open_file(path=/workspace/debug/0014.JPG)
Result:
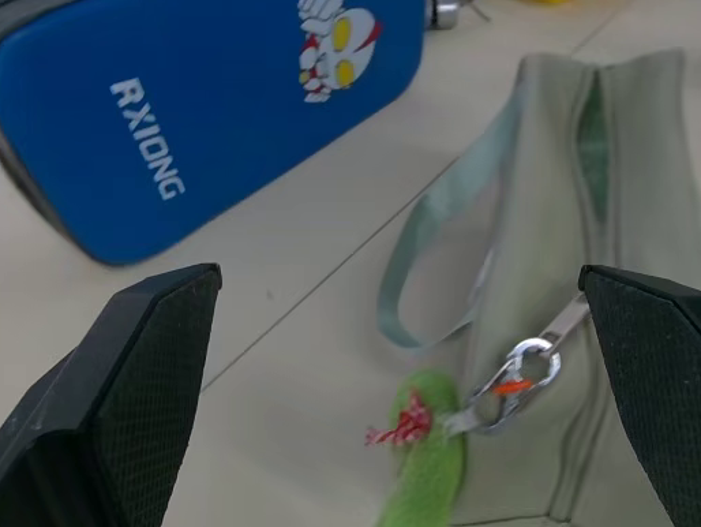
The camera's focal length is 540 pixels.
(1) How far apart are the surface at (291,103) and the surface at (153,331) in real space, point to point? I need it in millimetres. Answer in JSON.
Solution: {"estimate_mm": 377}
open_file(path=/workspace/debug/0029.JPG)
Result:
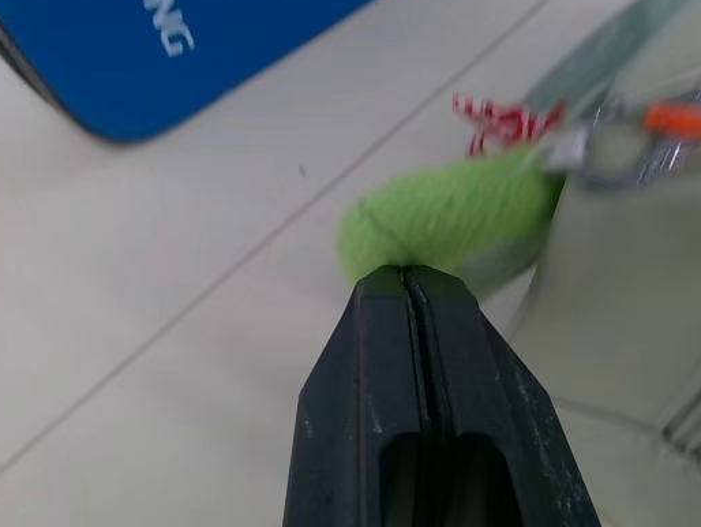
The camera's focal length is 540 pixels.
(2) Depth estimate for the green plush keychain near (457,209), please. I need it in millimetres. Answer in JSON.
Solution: {"estimate_mm": 91}
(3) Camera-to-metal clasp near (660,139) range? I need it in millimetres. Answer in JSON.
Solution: {"estimate_mm": 78}
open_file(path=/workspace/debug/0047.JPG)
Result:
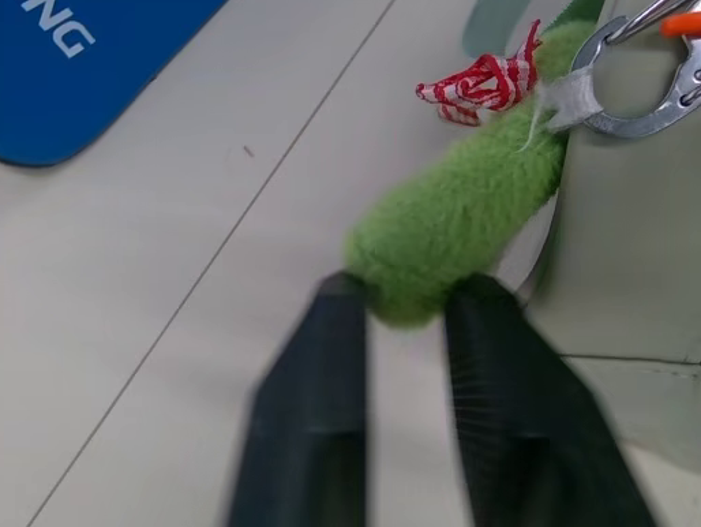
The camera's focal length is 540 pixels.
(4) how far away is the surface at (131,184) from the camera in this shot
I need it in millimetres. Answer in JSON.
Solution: {"estimate_mm": 283}
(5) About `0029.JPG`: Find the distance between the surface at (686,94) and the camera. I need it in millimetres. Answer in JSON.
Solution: {"estimate_mm": 75}
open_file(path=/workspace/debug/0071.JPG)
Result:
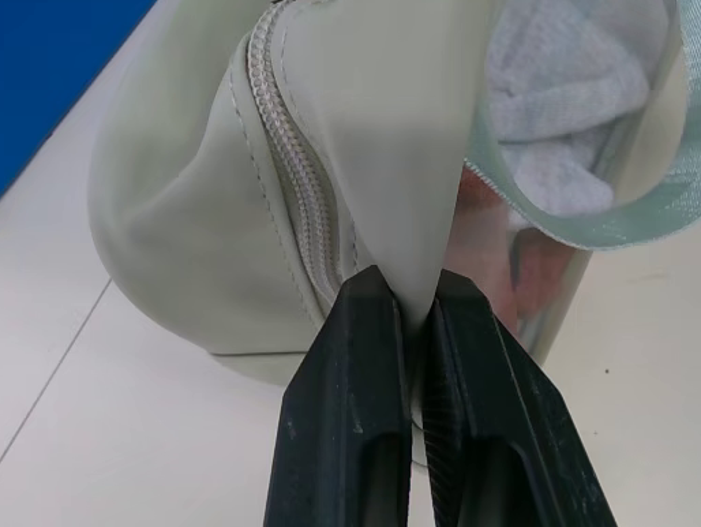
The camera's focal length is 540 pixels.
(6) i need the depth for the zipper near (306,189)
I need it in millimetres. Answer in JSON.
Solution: {"estimate_mm": 96}
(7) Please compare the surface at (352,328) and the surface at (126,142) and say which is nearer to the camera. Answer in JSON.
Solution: {"estimate": "surface at (352,328)"}
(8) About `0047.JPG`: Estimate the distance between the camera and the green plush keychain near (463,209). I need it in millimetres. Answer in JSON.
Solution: {"estimate_mm": 87}
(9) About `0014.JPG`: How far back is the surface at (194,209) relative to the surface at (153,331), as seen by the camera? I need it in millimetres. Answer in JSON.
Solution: {"estimate_mm": 340}
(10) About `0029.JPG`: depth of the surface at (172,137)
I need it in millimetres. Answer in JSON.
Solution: {"estimate_mm": 333}
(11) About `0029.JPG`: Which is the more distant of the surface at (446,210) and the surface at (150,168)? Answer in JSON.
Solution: {"estimate": "surface at (150,168)"}
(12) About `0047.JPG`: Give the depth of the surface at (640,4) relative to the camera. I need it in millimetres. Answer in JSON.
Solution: {"estimate_mm": 83}
